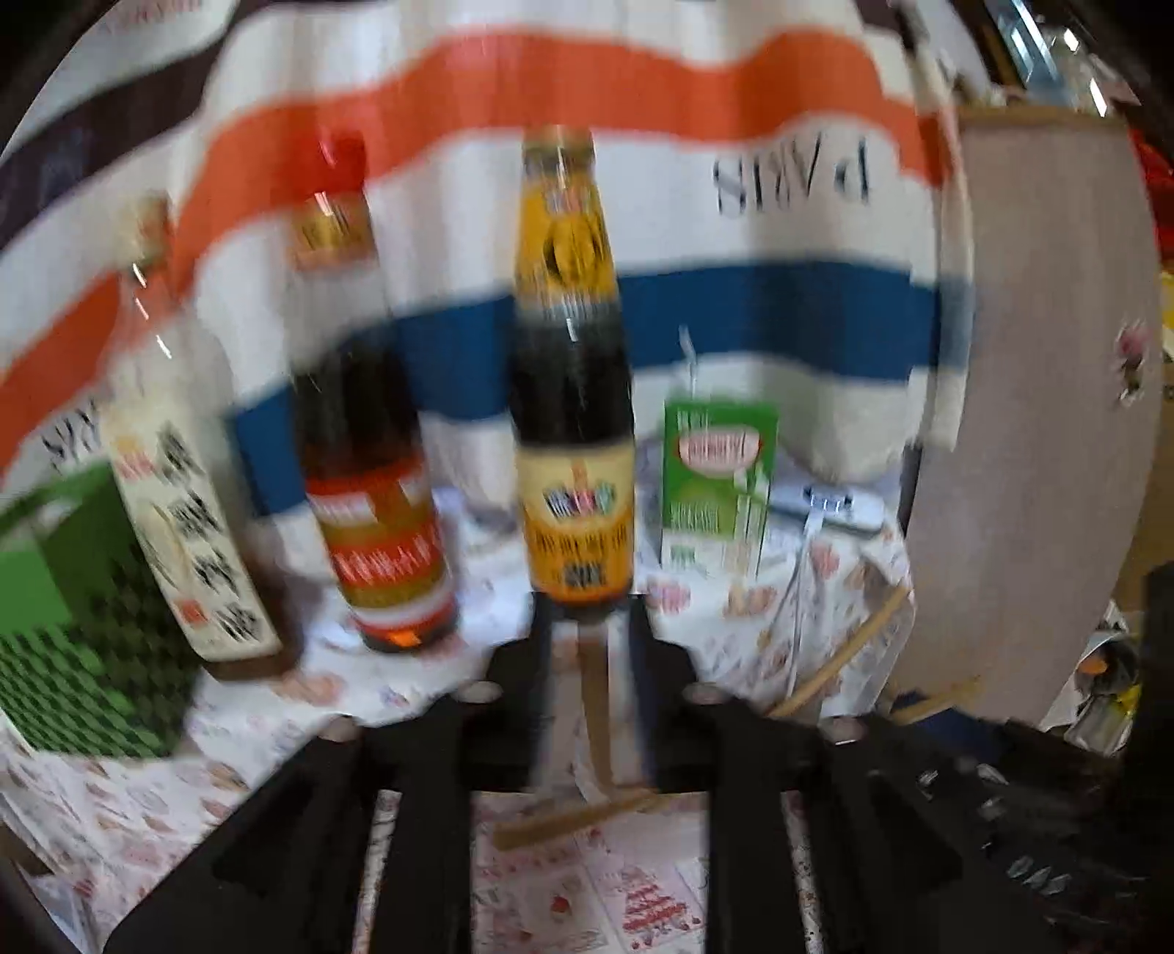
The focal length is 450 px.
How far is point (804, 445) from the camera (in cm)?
23.8
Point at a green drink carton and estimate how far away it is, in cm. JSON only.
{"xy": [719, 445], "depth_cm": 24.6}
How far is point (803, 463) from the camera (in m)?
0.24
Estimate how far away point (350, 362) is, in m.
0.17
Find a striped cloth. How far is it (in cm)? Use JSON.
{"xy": [784, 187], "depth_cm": 19.0}
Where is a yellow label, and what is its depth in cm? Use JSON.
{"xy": [577, 494], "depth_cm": 20.7}
